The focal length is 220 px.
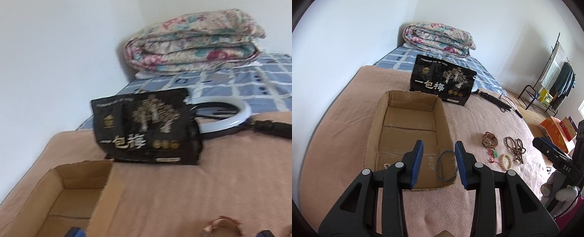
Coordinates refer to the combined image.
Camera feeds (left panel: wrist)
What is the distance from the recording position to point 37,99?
678mm

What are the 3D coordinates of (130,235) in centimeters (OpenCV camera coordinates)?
(-2.6, 17.4, 28.9)

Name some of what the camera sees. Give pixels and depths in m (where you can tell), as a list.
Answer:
- box (82, 194): 0.406 m
- ring light (233, 119)

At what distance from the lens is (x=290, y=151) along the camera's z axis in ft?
1.17

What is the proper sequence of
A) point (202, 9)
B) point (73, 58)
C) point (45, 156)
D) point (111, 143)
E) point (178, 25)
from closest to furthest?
point (111, 143)
point (45, 156)
point (73, 58)
point (178, 25)
point (202, 9)

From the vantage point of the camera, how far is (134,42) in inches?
44.16

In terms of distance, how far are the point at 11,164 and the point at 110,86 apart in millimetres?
657

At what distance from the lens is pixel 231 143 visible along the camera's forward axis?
435mm

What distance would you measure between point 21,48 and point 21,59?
0.135ft

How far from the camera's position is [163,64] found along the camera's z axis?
1147 mm

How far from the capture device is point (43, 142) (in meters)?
0.69

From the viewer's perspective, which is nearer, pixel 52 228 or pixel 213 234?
pixel 213 234

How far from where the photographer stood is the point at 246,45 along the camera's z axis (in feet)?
3.21

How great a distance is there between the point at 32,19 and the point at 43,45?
4.53 inches

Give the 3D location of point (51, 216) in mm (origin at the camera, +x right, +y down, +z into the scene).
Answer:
(-197, 185, 370)

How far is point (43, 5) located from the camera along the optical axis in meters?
0.70

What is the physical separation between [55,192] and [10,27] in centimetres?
56.8

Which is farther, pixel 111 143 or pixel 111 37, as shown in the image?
pixel 111 37
